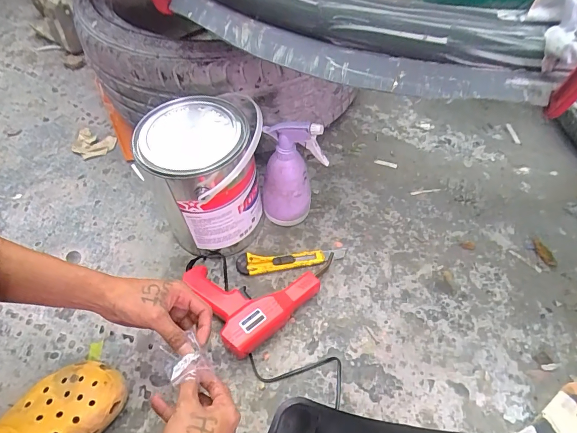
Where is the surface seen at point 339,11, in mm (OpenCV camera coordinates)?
(61, -243, 456)

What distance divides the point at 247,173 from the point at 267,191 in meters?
0.112

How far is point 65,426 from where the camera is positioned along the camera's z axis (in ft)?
1.531

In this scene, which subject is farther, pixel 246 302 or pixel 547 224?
pixel 547 224

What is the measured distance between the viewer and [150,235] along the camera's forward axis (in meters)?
0.680

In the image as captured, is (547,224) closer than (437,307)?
No

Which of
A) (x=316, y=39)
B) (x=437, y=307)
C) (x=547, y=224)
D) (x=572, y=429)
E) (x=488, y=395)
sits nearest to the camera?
(x=572, y=429)

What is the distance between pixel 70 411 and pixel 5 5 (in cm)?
125.7

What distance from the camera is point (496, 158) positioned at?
0.778m

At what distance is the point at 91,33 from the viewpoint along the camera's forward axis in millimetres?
639

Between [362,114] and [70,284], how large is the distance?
2.190ft

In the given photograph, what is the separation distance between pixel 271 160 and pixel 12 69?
82.4 centimetres

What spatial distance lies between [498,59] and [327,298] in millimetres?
394

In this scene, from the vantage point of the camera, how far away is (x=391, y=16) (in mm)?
440

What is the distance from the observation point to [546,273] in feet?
2.048

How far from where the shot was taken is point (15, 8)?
44.82 inches

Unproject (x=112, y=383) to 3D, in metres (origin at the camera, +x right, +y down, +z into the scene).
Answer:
(-0.229, 0.217, 0.500)

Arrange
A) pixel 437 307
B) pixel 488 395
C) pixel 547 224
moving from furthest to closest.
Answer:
1. pixel 547 224
2. pixel 437 307
3. pixel 488 395

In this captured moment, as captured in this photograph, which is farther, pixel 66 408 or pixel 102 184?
pixel 102 184

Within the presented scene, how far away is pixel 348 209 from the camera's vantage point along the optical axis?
710 millimetres

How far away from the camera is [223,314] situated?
1.831 feet

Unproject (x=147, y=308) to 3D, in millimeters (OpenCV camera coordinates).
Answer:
(-165, 107, 450)

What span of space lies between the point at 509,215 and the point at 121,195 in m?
0.724
